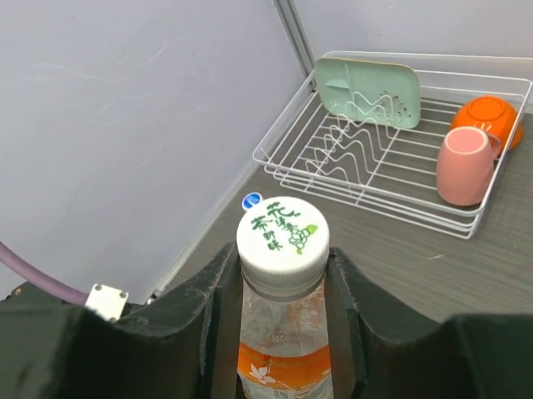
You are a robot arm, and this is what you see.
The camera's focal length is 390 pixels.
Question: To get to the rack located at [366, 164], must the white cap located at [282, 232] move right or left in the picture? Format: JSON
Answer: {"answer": "right"}

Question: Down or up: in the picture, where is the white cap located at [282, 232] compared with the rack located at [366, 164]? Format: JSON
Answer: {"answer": "down"}

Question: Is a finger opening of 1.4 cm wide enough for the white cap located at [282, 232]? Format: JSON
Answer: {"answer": false}

